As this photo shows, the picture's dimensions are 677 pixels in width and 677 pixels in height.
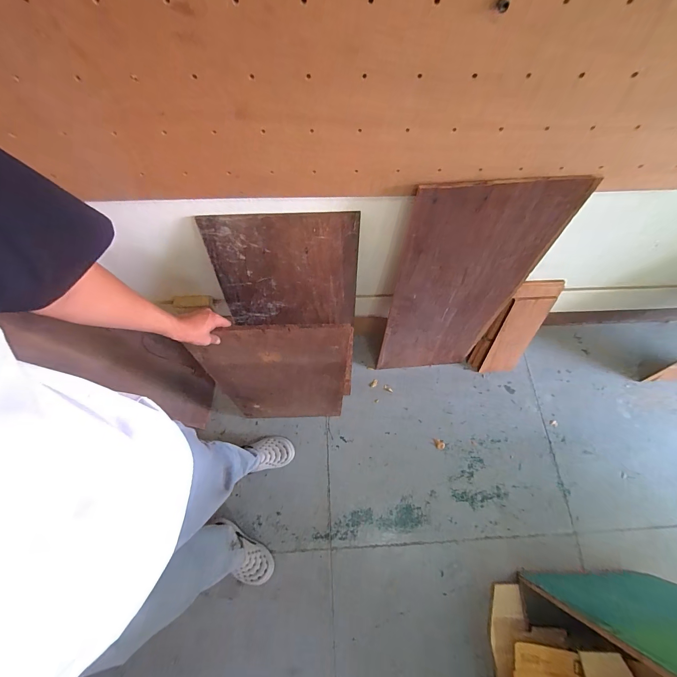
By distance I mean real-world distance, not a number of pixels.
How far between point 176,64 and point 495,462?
148.1 centimetres

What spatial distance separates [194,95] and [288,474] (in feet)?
3.889

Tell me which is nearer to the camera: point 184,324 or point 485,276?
point 184,324

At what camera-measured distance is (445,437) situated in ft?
4.268

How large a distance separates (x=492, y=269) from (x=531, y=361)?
0.761 meters

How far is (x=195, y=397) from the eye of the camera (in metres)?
1.195

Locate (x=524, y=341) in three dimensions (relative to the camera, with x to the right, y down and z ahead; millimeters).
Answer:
(747, 10, 1262)

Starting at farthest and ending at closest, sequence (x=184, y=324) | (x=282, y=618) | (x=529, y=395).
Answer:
1. (x=529, y=395)
2. (x=282, y=618)
3. (x=184, y=324)

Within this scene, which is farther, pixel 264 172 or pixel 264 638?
pixel 264 638

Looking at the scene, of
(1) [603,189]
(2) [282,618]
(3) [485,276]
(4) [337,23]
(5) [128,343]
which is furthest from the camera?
(2) [282,618]

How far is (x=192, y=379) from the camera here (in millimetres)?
1205

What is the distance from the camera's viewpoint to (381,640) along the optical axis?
1071mm

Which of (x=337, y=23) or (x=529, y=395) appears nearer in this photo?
(x=337, y=23)

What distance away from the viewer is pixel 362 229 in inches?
30.49

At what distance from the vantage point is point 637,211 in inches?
33.63

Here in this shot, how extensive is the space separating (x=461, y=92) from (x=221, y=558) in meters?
1.217

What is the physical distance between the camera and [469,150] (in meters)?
0.593

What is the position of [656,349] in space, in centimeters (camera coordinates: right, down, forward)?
(143.0, 5.0, 141.7)

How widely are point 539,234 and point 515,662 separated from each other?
1246mm

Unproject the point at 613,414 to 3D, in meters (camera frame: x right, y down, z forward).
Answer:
(1.174, 0.324, 1.346)

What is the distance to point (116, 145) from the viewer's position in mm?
551

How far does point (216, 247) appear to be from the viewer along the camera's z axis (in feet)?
2.602

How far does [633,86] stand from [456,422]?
111.6 centimetres
